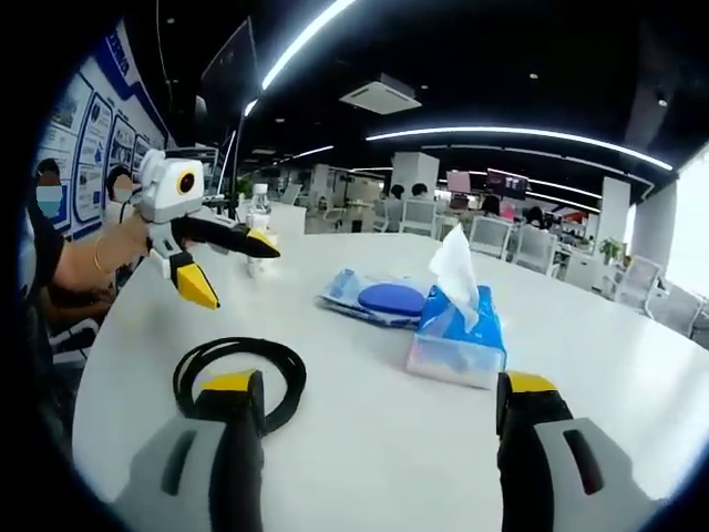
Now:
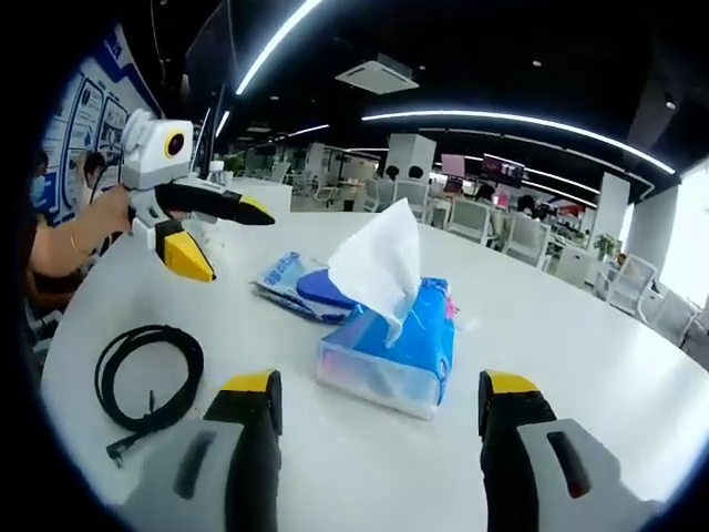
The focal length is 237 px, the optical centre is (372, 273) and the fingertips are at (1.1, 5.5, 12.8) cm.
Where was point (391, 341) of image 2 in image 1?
[470, 328]
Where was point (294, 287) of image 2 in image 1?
[356, 300]
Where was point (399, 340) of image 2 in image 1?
[476, 326]
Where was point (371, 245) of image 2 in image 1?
[447, 260]
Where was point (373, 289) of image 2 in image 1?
[451, 291]
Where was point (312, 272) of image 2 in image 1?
[370, 286]
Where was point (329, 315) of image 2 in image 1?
[397, 321]
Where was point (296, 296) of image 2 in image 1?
[362, 307]
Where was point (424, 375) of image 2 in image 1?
[496, 353]
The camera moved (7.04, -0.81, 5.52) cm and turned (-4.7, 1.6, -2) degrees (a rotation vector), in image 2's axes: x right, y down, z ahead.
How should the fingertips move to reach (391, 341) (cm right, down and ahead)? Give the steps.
Match in image 1: (470, 328)
Lens distortion: too large to triangulate
Estimated depth ≈ 14.8 cm
Right of the camera ≈ 1.2 cm
Down from the camera ≈ 4.4 cm
From the fingertips = (right, down, depth) - fingertips = (1.2, 4.4, 14.8) - (1.1, 5.5, 12.8) = (0.1, -1.1, 2.0) cm
Between the fingers? no
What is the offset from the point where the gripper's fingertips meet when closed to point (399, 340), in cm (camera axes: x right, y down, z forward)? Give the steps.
Match in image 1: (476, 326)
Lens distortion: too large to triangulate
Estimated depth ≈ 15.1 cm
Right of the camera ≈ 1.8 cm
Down from the camera ≈ 4.4 cm
From the fingertips = (right, down, depth) - fingertips = (1.8, 4.4, 15.1) - (1.1, 5.5, 12.8) = (0.7, -1.1, 2.3) cm
Between the fingers? no
